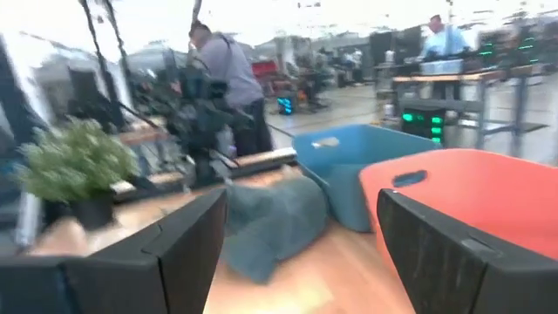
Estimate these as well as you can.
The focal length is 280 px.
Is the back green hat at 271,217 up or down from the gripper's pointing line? down
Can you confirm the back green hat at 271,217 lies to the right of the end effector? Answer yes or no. No.
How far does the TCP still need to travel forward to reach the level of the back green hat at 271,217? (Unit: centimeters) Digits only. 26
